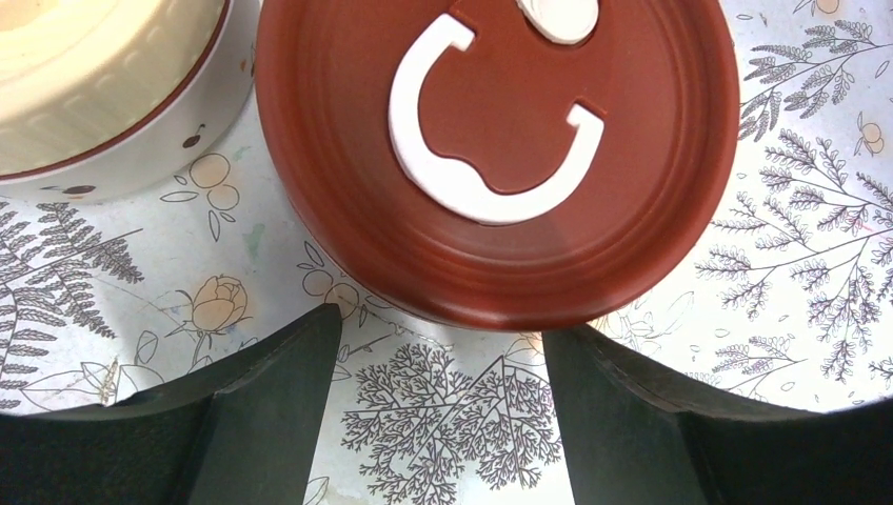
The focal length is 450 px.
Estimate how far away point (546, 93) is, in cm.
9.9
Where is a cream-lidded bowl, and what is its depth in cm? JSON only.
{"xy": [129, 71], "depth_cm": 9.0}
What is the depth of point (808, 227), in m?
0.186
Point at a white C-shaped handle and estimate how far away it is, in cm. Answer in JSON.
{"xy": [448, 179], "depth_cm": 9.4}
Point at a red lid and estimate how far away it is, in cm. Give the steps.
Location: (534, 274)
Edges: (275, 165), (731, 165)
Span in pixels = 731 − 275 = 456 px
True span ≈ 10.1 cm
Depth = focal length × true span ÷ span in pixels = 450 × 10.1 ÷ 456 = 10.0 cm
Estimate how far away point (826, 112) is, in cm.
19.1
